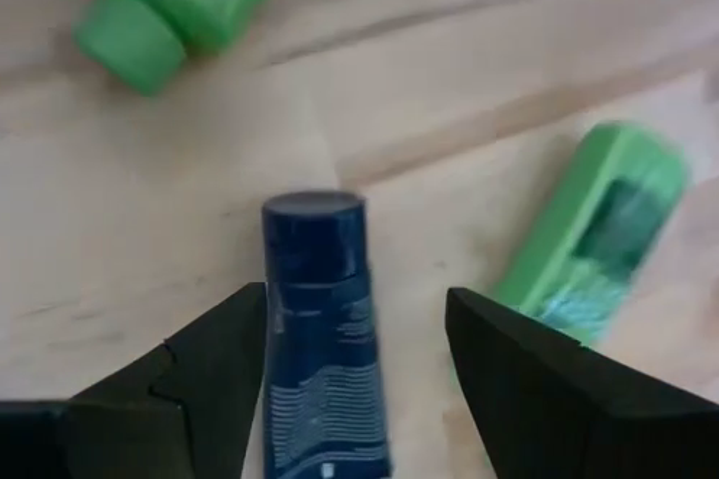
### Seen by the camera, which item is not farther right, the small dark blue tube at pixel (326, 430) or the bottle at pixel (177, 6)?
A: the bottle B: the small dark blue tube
A

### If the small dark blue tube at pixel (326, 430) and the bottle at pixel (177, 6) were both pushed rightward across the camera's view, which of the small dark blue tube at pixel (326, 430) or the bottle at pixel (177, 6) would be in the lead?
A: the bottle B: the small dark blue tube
B

